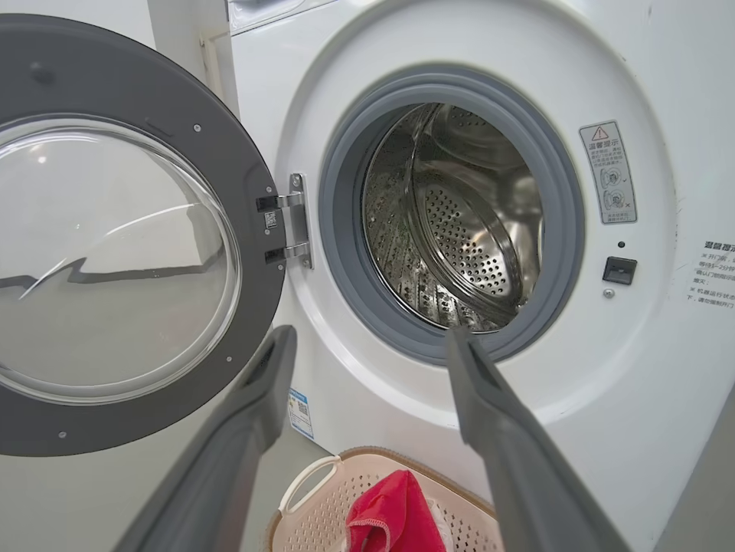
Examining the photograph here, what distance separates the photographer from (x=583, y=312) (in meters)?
0.353

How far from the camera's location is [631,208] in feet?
1.011

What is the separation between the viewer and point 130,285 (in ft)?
1.378

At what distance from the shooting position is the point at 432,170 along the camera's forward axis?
81.5 centimetres

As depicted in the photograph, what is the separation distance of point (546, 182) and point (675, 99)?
0.335 feet

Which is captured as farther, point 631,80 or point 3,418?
point 3,418

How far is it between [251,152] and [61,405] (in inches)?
14.43

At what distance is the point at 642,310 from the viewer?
318 mm

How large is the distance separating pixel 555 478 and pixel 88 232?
1.521 feet

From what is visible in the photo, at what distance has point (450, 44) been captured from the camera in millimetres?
360

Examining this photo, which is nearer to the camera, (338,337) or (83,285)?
(83,285)

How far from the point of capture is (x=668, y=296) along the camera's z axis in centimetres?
29.1

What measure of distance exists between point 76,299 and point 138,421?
0.171 meters

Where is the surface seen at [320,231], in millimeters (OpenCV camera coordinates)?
(-70, -64, 550)

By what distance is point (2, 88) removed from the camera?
31.9 centimetres

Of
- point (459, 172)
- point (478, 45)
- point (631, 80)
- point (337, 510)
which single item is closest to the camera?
point (631, 80)

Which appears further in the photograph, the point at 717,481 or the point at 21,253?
the point at 717,481

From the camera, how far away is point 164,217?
0.431m

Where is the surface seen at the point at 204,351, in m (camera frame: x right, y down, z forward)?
(-0.221, 0.101, 0.492)

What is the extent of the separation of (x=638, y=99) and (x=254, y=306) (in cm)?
46.9

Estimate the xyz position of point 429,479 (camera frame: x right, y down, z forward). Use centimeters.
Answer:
(8.6, 28.6, 50.9)

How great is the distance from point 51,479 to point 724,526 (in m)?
1.200

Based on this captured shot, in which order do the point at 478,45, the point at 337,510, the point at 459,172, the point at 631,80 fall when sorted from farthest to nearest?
the point at 459,172
the point at 337,510
the point at 478,45
the point at 631,80
